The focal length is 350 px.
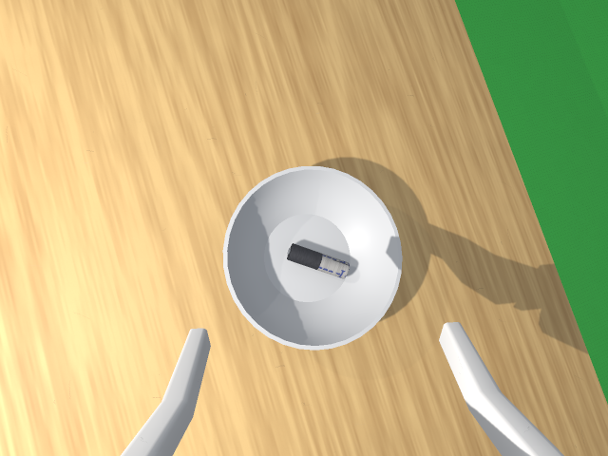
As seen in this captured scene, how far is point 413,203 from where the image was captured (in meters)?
0.322

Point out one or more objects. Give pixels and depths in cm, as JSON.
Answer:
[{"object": "bowl", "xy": [322, 227], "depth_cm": 29.7}, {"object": "battery", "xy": [317, 260], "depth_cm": 27.7}]

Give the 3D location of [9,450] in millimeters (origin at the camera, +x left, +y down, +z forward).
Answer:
(200, 151, 234)

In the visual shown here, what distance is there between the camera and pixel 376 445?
28.3 cm

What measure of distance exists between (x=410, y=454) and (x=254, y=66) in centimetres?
36.0

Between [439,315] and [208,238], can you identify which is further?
[439,315]

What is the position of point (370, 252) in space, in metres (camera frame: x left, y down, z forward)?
(-0.056, 0.020, 0.291)

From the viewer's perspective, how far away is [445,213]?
32.7cm

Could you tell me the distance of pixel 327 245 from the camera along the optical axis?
0.296 m

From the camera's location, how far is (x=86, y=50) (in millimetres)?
284

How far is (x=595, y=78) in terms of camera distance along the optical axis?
1496mm

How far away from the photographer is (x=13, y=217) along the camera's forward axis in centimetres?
25.5

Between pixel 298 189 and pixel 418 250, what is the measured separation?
0.125 meters

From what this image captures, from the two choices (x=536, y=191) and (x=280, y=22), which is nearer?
(x=280, y=22)

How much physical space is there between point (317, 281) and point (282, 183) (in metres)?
0.086

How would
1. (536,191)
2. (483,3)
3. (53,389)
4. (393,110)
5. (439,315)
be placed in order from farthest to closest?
(483,3) > (536,191) > (393,110) > (439,315) > (53,389)

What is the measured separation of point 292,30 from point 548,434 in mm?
440

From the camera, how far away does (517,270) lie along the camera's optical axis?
33.4 cm
